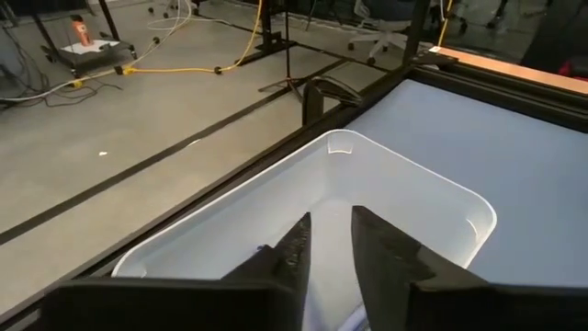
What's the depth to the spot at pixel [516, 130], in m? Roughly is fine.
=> 0.34 m
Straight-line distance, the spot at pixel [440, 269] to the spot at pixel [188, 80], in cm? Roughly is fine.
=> 264 cm
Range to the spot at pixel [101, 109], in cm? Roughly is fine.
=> 209 cm
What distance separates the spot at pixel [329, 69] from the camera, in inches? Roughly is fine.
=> 100 in
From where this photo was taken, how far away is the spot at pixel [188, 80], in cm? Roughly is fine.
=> 242 cm
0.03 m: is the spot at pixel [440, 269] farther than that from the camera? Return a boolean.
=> true
